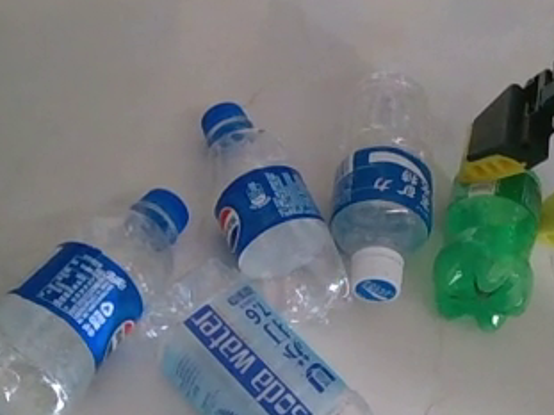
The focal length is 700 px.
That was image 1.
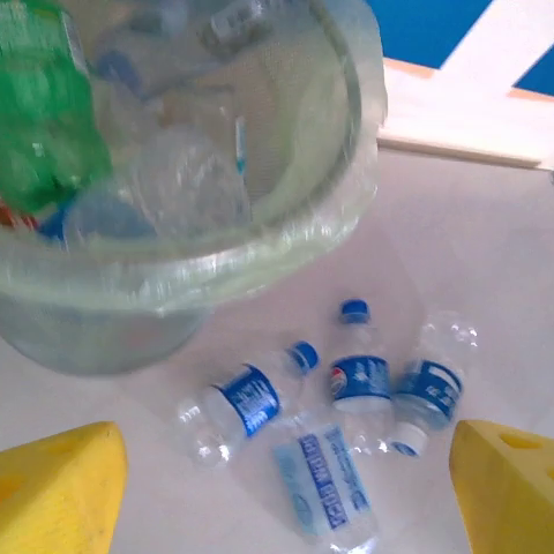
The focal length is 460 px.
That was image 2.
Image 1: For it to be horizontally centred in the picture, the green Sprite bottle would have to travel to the left.
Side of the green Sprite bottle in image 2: left.
